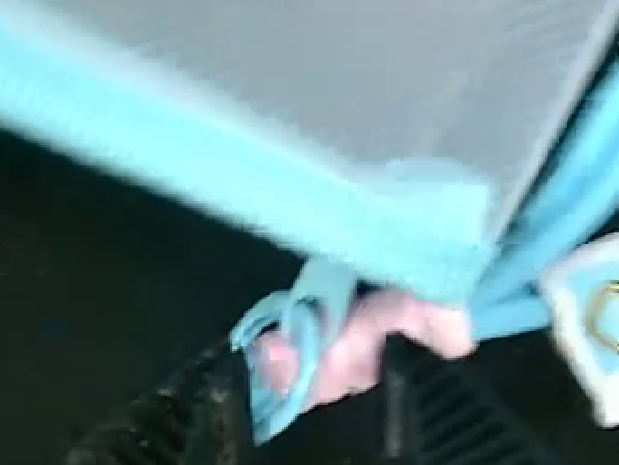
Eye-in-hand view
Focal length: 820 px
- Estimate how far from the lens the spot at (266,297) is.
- It's about 0.133 metres away.
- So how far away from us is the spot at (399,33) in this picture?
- I'd say 0.124 metres.
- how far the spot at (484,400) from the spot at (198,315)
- approx 0.048 metres
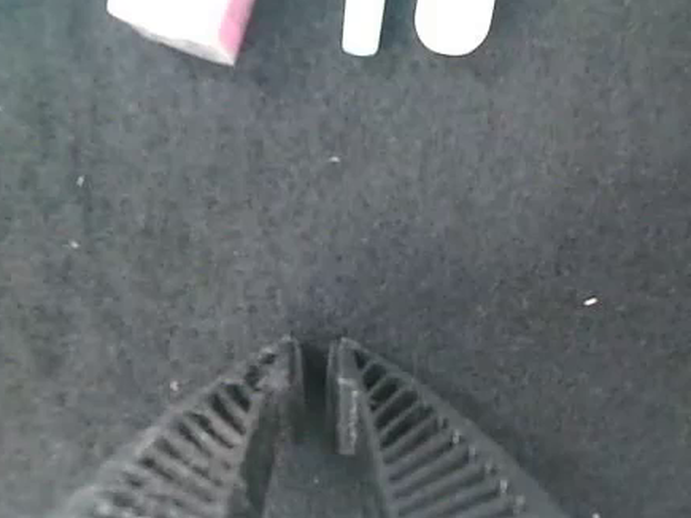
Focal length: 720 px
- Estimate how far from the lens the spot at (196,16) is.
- It's about 0.106 metres away.
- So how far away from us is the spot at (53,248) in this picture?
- I'd say 0.125 metres.
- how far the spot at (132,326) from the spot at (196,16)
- approx 0.053 metres
